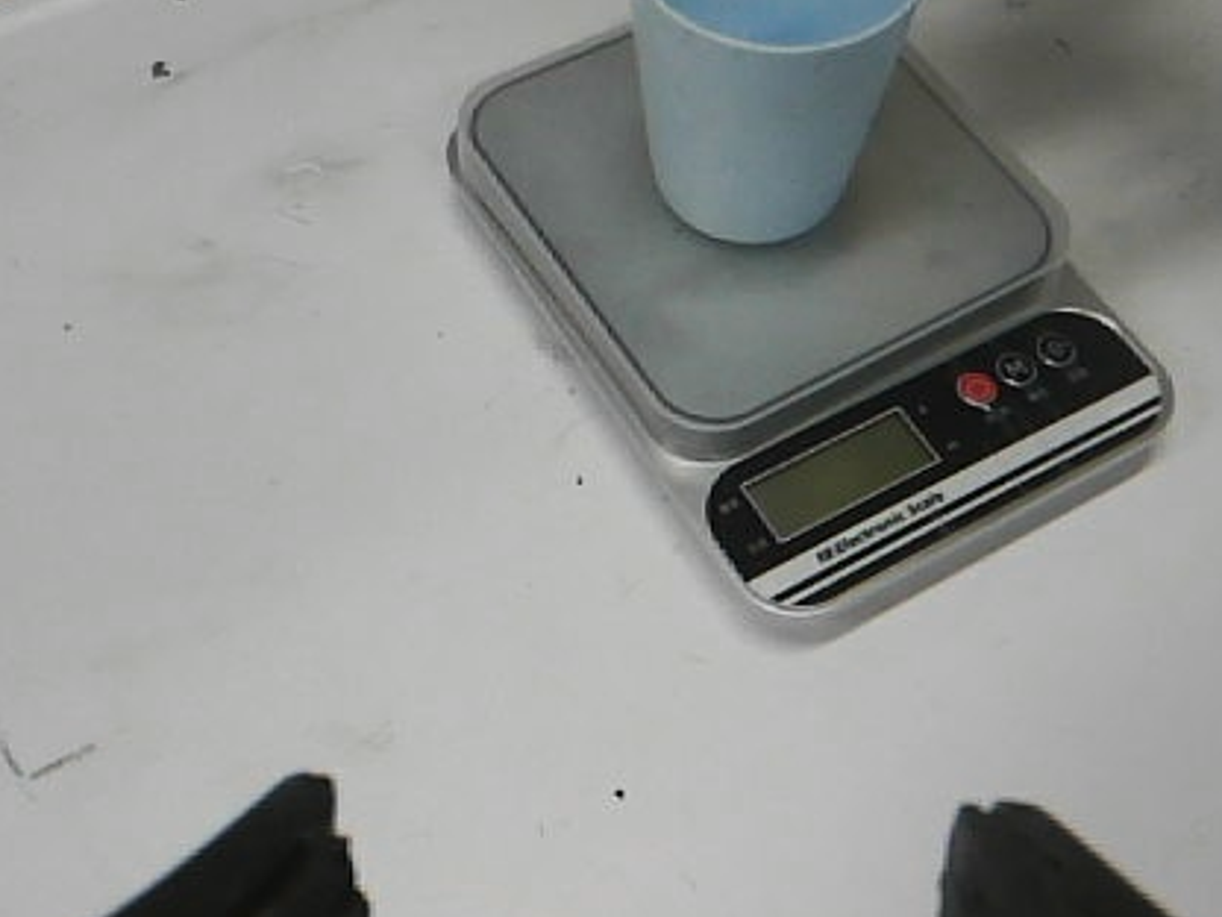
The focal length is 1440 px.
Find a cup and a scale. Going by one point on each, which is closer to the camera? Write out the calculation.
Cup: at (794, 119), depth: about 36.1 cm
Scale: at (870, 398), depth: about 40.9 cm
Comparison: 36.1 < 40.9
Answer: cup
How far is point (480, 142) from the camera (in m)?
0.431
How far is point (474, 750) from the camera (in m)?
0.377
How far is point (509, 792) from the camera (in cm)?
37.2
